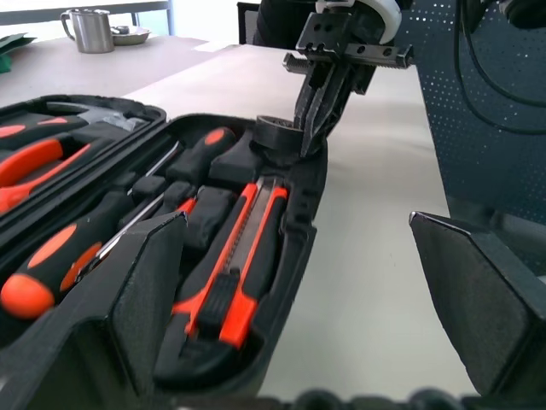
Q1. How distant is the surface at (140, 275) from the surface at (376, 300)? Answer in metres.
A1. 0.137

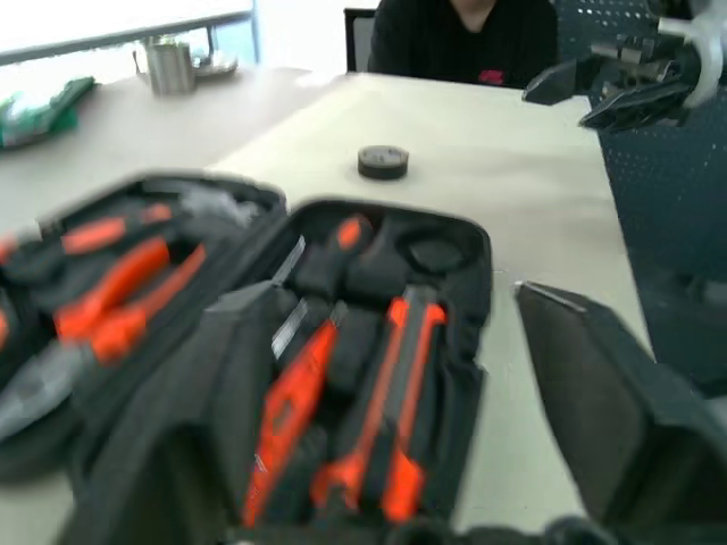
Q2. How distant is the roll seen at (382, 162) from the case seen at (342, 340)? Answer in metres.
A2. 0.259

